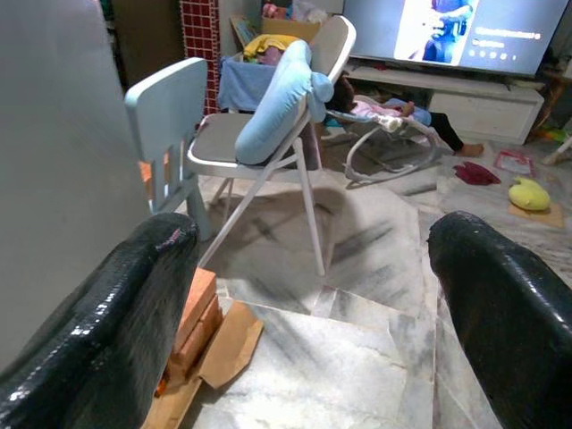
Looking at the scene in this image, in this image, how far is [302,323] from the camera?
3.479 feet

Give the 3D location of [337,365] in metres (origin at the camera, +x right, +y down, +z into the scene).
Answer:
(0.139, 0.414, 0.961)

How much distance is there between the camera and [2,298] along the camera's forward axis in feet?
1.447

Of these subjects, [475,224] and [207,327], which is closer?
[475,224]

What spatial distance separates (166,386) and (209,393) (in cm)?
10.7

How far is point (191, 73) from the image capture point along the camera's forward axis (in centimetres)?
97.7

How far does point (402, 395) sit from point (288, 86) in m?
0.815

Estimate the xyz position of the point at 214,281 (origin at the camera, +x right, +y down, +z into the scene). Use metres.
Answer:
(-0.185, 0.186, 0.948)

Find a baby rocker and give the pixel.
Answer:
(393, 134)

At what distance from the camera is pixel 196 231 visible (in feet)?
0.328

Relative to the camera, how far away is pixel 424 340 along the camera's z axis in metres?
1.035

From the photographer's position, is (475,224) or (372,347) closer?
(475,224)

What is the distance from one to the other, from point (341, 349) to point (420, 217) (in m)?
0.737

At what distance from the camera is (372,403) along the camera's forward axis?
885 mm

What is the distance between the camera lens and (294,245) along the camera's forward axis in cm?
132.7

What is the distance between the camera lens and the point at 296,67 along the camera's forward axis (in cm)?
89.5

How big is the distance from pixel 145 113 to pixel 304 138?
50.5 centimetres

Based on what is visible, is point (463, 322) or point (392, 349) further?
point (392, 349)
